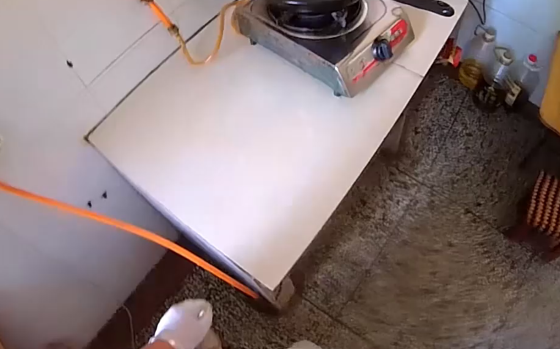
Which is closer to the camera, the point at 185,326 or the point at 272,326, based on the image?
the point at 185,326

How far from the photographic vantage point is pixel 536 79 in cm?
155.8

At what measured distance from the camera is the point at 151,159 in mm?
856

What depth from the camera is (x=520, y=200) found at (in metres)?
1.443

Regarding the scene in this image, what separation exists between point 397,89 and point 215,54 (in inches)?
17.38

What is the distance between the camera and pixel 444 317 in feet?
4.062

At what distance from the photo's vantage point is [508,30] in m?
1.455

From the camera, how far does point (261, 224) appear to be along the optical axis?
763 millimetres

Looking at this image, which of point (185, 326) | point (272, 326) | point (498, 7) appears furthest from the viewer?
point (498, 7)

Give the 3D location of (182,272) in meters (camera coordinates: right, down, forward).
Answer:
(-0.384, 0.389, 1.425)

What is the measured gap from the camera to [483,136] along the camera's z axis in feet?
5.336

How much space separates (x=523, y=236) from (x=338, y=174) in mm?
1145

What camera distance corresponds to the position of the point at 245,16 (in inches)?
34.46

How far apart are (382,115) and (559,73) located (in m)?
1.024

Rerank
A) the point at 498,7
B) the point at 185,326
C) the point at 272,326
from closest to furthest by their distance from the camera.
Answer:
the point at 185,326
the point at 272,326
the point at 498,7

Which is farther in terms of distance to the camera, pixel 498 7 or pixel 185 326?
pixel 498 7

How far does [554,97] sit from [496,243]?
2.089 feet

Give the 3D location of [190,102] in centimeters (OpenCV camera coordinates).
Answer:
(-21.2, -17.1, 86.7)

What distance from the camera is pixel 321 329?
4.245 feet

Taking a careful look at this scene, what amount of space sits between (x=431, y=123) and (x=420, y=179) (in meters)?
0.307

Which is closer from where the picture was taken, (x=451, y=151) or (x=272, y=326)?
(x=272, y=326)

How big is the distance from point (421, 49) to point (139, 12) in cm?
69.9

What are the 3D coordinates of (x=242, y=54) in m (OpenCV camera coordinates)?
(-0.089, -0.290, 0.878)
